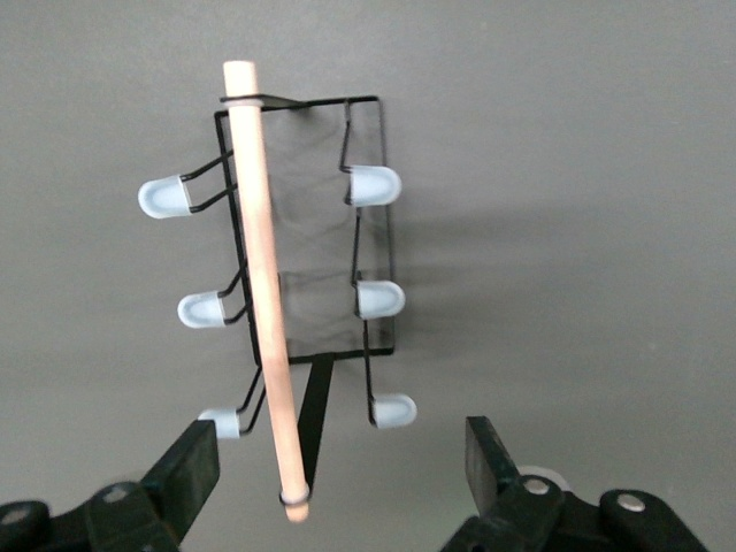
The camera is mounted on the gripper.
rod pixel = [266, 288]
